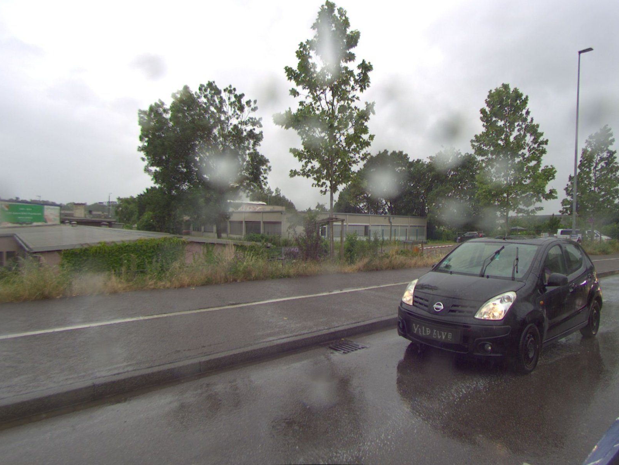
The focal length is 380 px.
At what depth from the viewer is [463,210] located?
195 ft

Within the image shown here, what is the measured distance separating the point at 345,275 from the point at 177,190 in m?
24.5

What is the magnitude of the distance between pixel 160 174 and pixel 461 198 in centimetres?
4625

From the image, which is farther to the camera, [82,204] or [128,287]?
[82,204]

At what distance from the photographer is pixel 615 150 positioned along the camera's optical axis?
26.0 meters

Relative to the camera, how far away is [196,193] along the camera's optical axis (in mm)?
31097

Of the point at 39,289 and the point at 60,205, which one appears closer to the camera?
the point at 39,289

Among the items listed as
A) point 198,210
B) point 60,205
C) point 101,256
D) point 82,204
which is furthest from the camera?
point 82,204

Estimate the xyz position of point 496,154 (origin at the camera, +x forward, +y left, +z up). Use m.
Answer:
(19.27, -9.55, 3.81)

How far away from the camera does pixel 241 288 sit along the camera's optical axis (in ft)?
26.6

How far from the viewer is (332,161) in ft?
41.0

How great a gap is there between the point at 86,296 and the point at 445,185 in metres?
60.5

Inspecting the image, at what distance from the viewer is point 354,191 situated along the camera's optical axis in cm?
7717

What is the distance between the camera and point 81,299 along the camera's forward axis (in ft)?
21.8

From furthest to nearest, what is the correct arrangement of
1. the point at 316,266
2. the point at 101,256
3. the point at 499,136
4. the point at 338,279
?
the point at 499,136 > the point at 101,256 > the point at 316,266 > the point at 338,279

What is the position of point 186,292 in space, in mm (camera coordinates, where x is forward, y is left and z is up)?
(7487, 2359, -1114)

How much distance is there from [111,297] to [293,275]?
177 inches

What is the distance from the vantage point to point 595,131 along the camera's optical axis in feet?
86.8

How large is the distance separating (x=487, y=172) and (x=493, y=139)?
5.55ft

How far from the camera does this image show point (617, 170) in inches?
1039

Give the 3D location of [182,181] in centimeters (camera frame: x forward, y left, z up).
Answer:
(3307, 1078, 420)

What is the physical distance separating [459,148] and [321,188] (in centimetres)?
5850
